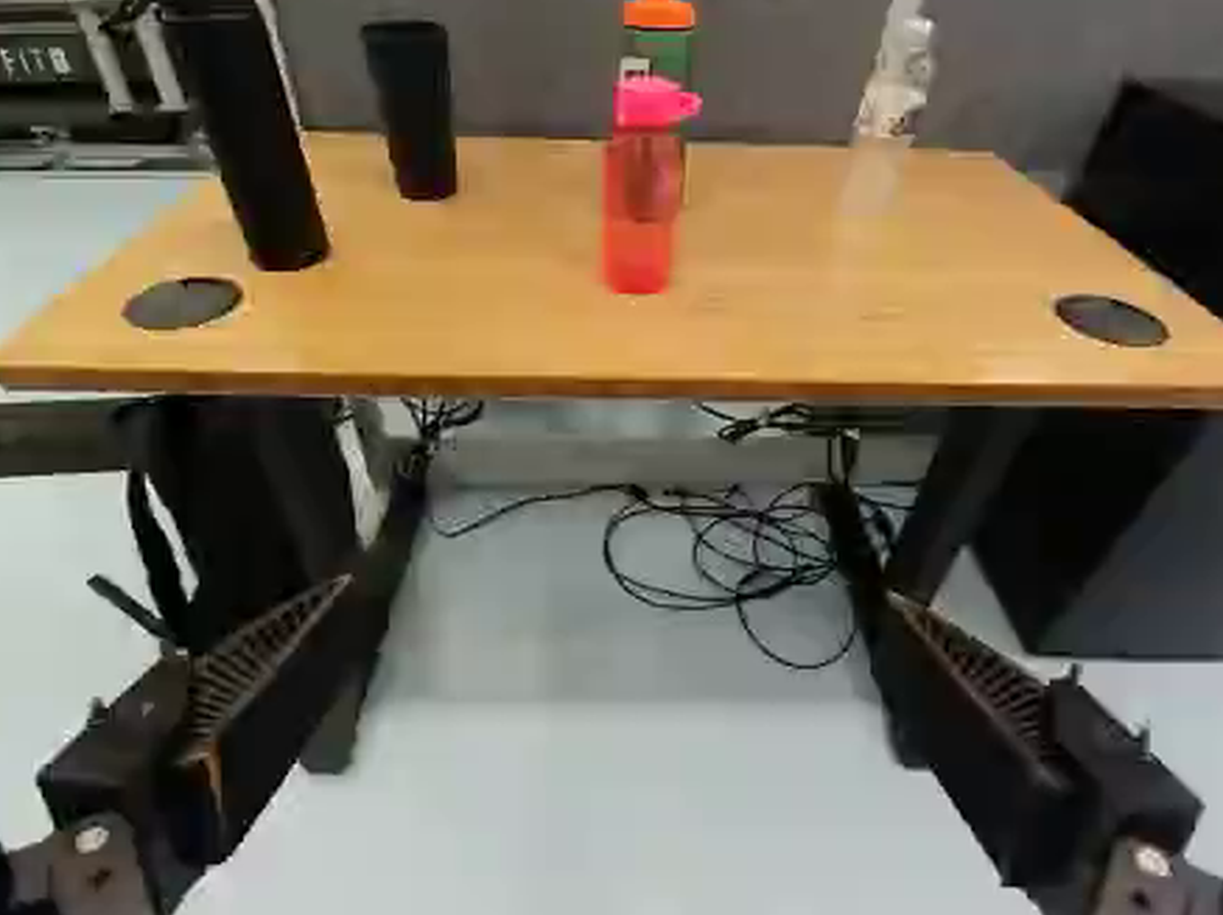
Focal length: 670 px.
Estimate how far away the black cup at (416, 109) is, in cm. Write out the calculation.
Physical span ≈ 7.3 cm
Edges: (381, 112), (450, 107)
Span in pixels = √((450 - 381)² + (112 - 107)²) = 69 px
Depth = focal length × physical span / span in pixels = 670 × 7.3 / 69 = 70.9 cm
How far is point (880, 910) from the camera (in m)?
0.832
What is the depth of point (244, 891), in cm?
83.0
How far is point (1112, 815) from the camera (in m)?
0.108
